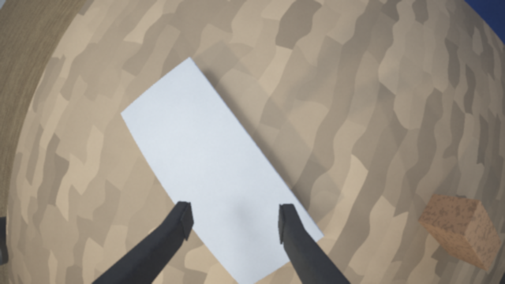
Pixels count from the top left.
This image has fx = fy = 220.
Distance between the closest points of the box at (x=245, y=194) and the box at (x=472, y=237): 0.115 meters
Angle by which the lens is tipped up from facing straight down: 6 deg
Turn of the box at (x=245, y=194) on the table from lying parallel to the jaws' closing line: 53 deg
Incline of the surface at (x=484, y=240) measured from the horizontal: 0 deg
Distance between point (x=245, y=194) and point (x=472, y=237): 0.196 meters
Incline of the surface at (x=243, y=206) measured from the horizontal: 0 deg
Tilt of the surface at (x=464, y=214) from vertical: 0 deg
